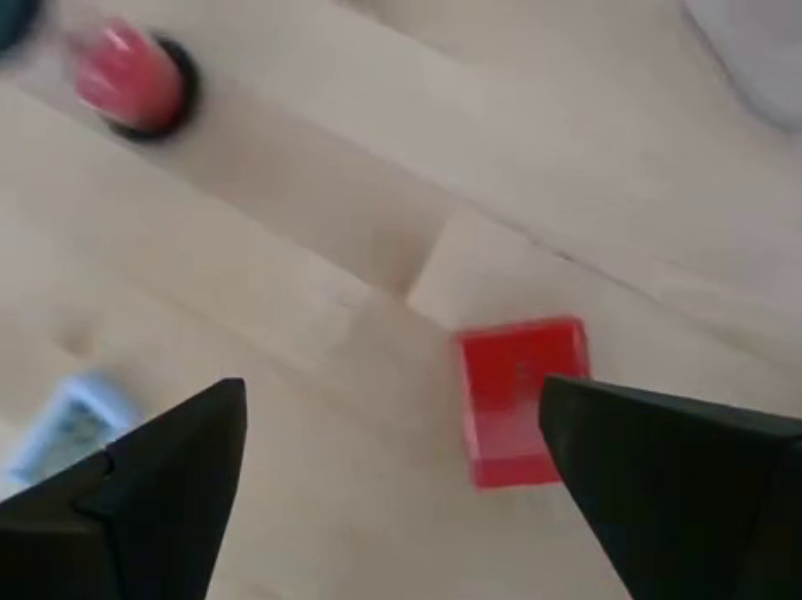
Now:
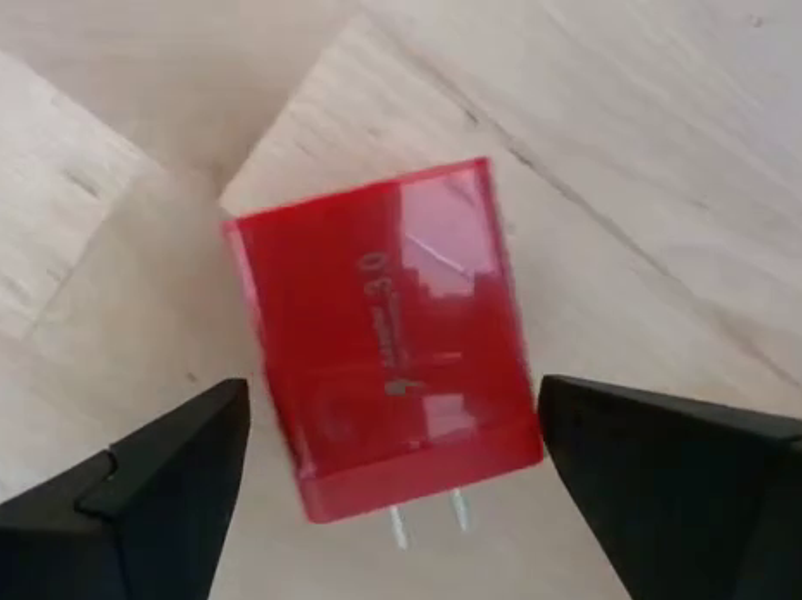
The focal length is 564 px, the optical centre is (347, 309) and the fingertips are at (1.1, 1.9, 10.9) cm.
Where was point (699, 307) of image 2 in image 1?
[698, 326]
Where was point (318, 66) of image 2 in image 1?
[444, 230]
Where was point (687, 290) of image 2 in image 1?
[685, 316]
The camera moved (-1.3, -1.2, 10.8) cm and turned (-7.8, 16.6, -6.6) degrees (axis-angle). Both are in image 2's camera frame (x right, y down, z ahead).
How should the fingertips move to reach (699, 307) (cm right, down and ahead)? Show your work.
Same point in image 1: (698, 326)
Lens distortion: small
Corrected for the turn = (698, 326) rotated by (7.8, -16.6, 6.6) degrees = (502, 278)
Disparity in x = 502 - 699 = -197 px
Pixels from centre = 502 - 347 = 155 px
Depth = (focal length * move right - pixels from centre * move ahead) / disparity = (564 * (-1.3) - 155 * 10.8) / (-197) = (-733.2 - 1674) / (-197) = -2407.2 / (-197) = 12.2 cm
Right of the camera = (x - centre x) * depth / focal length = (699 - 347) * 12.2 / 564 = 7.6 cm
Down from the camera = (y - centre y) * depth / focal length = (307 - 309) * 12.2 / 564 = 0.0 cm
From the fingertips = (right, down, depth) - fingertips = (7.6, 0.0, 12.2) - (1.1, 1.9, 10.9) = (6.5, -1.9, 1.3) cm
Between the fingers? no
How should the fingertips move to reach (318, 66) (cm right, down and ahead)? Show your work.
Same point in image 1: (444, 230)
Lens distortion: small
Corrected for the turn = (444, 230) rotated by (7.8, -16.6, 6.6) degrees = (293, 153)
Disparity in y = 153 - 66 = 87 px
Pixels from centre = 153 - 309 = -156 px
Depth = (focal length * move down - pixels from centre * move ahead) / disparity = (564 * (-1.2) - (-156) * 10.8) / 87 = (-676.8 - (-1684.8)) / 87 = 1008 / 87 = 11.6 cm
Right of the camera = (x - centre x) * depth / focal length = (318 - 347) * 11.6 / 564 = -0.6 cm
Down from the camera = (y - centre y) * depth / focal length = (66 - 309) * 11.6 / 564 = -5.0 cm
From the fingertips = (right, down, depth) - fingertips = (-0.6, -5.0, 11.6) - (1.1, 1.9, 10.9) = (-1.7, -6.9, 0.7) cm
Between the fingers? no
